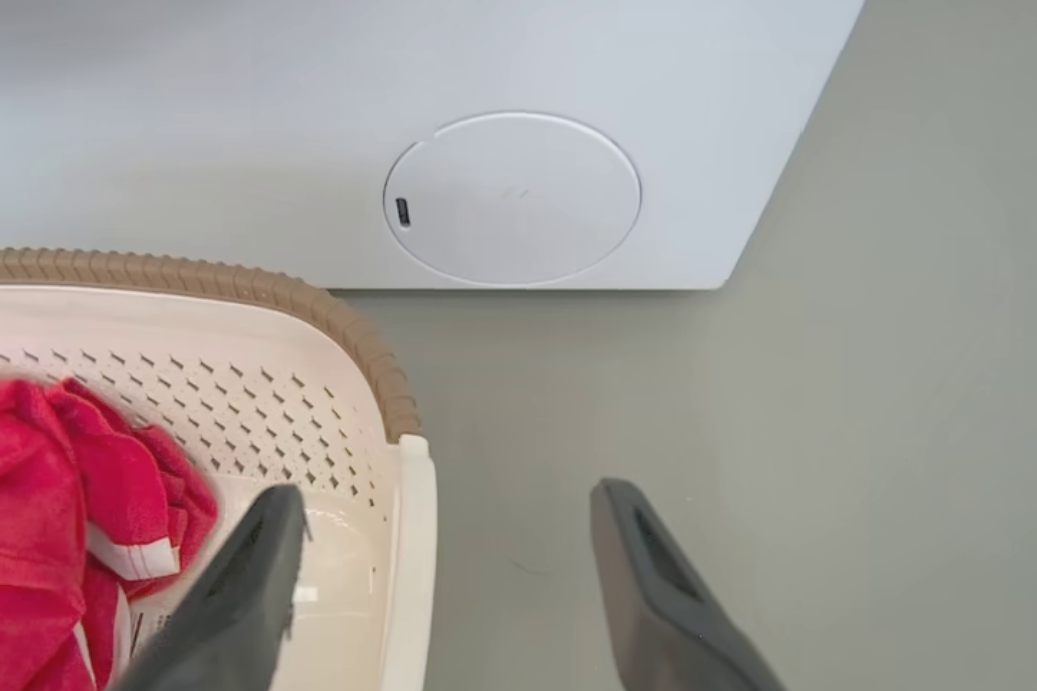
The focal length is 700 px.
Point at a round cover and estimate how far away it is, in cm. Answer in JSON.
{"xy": [512, 199], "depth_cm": 26.5}
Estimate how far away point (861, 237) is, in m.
0.373
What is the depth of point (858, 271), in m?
0.365
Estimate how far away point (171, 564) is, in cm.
29.9
